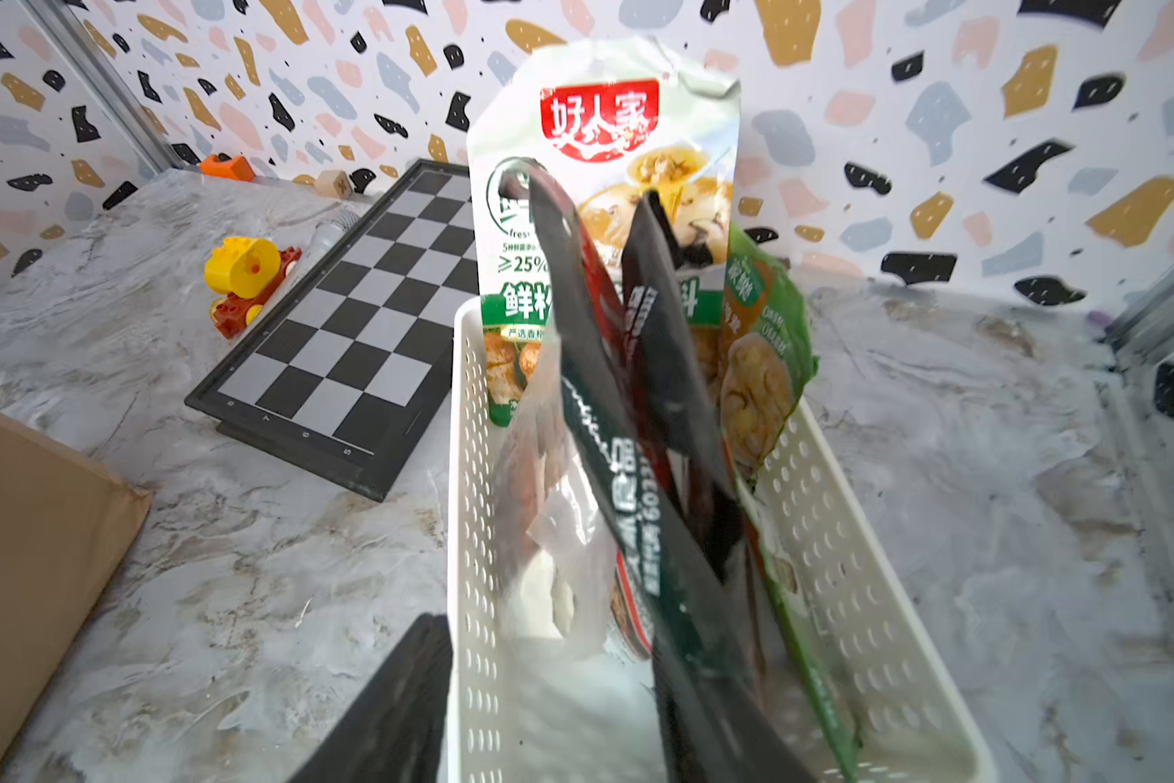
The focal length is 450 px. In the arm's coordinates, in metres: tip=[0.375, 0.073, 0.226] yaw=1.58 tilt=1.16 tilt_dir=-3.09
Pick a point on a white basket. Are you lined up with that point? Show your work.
White basket: pixel (471, 463)
Where the gripper would land if lowered straight down: (586, 728)
Gap right in the picture ≈ -0.068 m
Gap up in the picture ≈ 0.127 m
Picture right, in the arm's axes = (cos(yaw), sin(yaw)) = (cos(1.58), sin(1.58)) = (-0.009, 1.000)
Picture up, in the arm's axes = (-sin(yaw), cos(yaw)) = (-1.000, -0.009)
Move = gap right · picture right + gap up · picture up = -0.068 · (-0.009, 1.000) + 0.127 · (-1.000, -0.009) = (-0.126, -0.069) m
Goal = tip + move = (0.375, 0.073) + (-0.126, -0.069) = (0.249, 0.004) m
Length of the move = √((-0.126)² + (-0.069)²) = 0.144 m
Lined up (within 0.02 m)? 0.144 ≥ 0.02, so no
